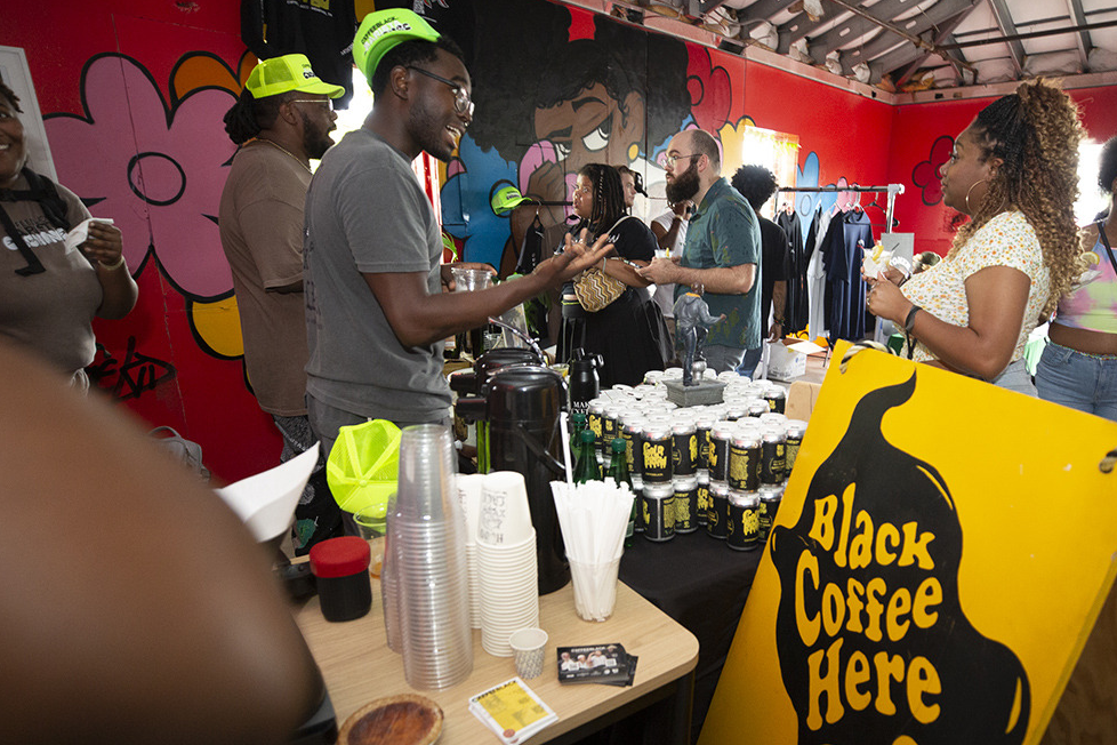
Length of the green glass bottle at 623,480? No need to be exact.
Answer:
Probably 21cm.
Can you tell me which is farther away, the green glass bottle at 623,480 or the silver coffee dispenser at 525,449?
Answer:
the green glass bottle
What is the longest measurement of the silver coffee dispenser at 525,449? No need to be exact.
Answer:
37cm.
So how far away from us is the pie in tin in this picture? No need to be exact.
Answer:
The depth is 91cm.
